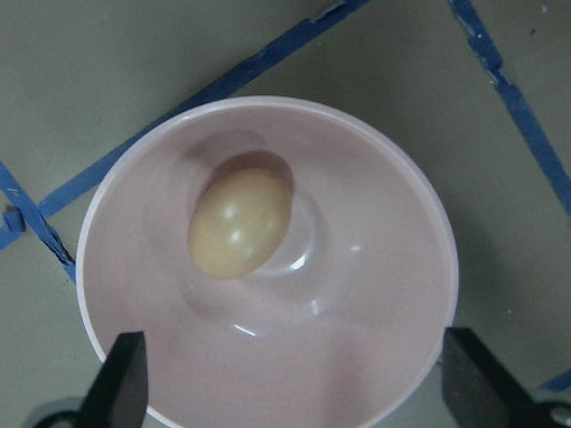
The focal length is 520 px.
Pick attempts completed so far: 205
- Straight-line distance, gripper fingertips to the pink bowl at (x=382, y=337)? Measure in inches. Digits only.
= 3.5
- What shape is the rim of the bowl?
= Round
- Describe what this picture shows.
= A light-brown, egg-like object sits in a pale pink bowl on a grey surface marked with strips of blue tape.
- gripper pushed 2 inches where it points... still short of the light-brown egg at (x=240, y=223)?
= yes
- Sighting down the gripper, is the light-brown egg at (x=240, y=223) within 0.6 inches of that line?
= no
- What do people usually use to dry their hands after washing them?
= A towel
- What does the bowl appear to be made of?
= Smooth, shiny plastic
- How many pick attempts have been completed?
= 205 pick attempts
